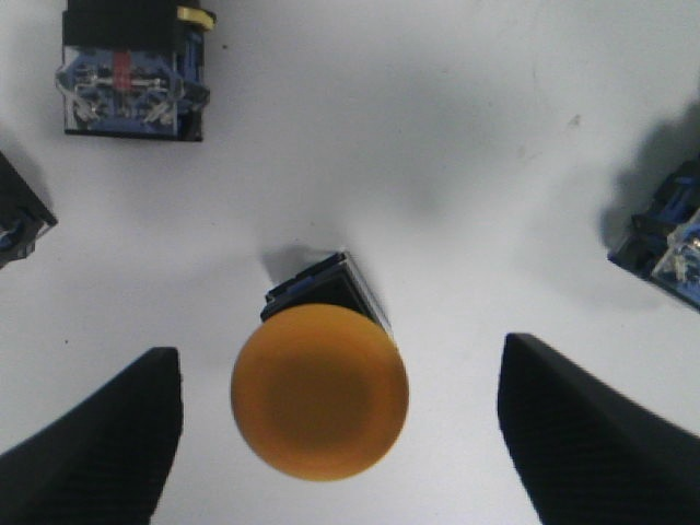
Which is more close to camera, the spot at (546, 141) or the spot at (50, 434)? the spot at (50, 434)
How far off is the spot at (660, 326) from the spot at (175, 201)? Roughly is fine. 7 inches
distance from camera to the spot at (175, 201)? Roughly is fine. 8 inches
